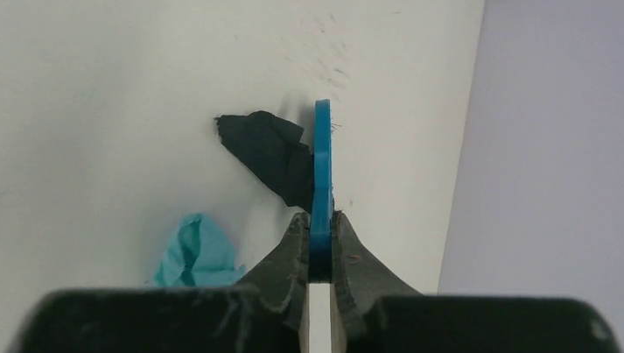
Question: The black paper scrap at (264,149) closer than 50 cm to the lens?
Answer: yes

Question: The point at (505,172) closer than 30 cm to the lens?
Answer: no

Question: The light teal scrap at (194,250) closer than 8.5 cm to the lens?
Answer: no

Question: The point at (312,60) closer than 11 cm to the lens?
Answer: no

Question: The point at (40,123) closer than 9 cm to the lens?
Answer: no

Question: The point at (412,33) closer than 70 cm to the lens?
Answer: yes

